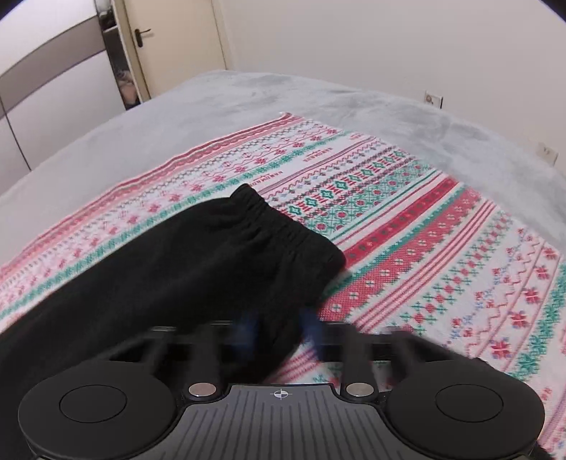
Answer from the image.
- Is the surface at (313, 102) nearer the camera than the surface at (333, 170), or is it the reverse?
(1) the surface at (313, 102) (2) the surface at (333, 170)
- 2
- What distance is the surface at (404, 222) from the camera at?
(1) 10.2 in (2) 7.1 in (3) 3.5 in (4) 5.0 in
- 2
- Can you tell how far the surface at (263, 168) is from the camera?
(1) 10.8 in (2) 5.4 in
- 1
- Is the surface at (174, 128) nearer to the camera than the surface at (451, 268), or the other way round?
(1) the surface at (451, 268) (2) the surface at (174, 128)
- 1
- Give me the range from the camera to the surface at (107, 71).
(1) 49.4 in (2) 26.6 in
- 1
